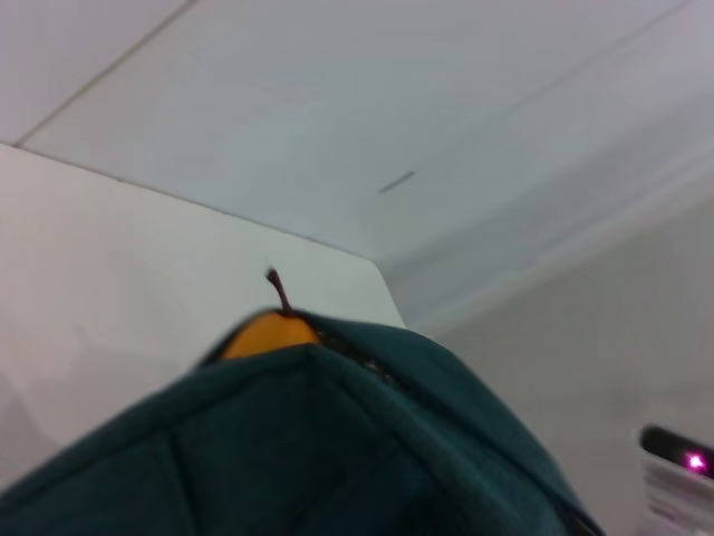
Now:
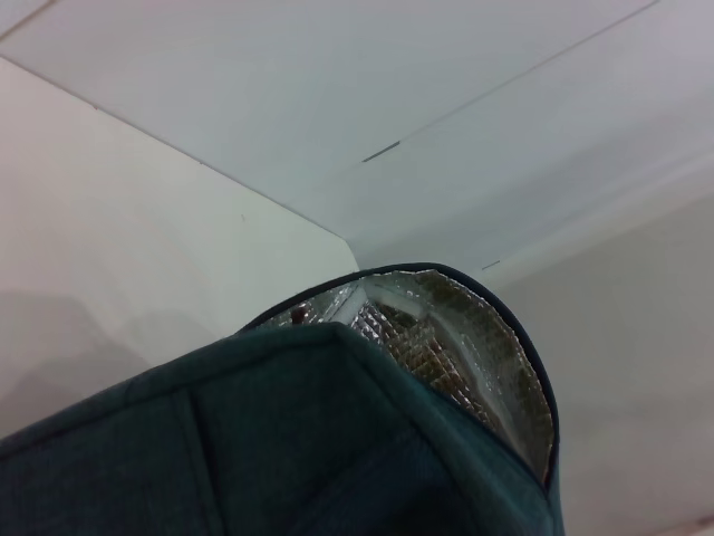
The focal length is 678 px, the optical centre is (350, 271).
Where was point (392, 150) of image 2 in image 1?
[407, 179]
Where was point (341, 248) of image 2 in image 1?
[368, 268]
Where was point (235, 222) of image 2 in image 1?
[259, 263]
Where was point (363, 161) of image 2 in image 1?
[379, 191]
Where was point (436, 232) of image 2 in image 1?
[463, 244]
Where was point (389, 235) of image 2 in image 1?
[416, 250]
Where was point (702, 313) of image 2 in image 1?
out of view
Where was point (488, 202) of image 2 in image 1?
[512, 213]
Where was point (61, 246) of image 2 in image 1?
[93, 319]
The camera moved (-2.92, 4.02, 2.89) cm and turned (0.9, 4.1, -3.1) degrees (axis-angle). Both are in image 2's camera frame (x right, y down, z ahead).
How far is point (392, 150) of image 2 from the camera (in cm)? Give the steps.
Match in image 1: (407, 179)
Lens distortion: small
Corrected for the turn = (407, 179) rotated by (-0.9, -4.1, 3.1) degrees = (363, 192)
Disparity in y = 192 - 150 = 42 px
Pixels from centre = 192 - 271 = -79 px
Depth = (focal length × move down - pixels from centre × move ahead) / disparity = (678 × 4.02 - (-79) × 2.89) / 42 = (2725.56 - (-228.31)) / 42 = 2953.87 / 42 = 70.3 cm
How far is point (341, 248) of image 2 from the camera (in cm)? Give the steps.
Match in image 1: (368, 268)
Lens distortion: small
Corrected for the turn = (368, 268) rotated by (-0.9, -4.1, 3.1) degrees = (319, 278)
Disparity in y = 278 - 248 = 30 px
Pixels from centre = 278 - 271 = 7 px
Depth = (focal length × move down - pixels from centre × move ahead) / disparity = (678 × 4.02 - 7 × 2.89) / 30 = (2725.56 - 20.23) / 30 = 2705.33 / 30 = 90.2 cm
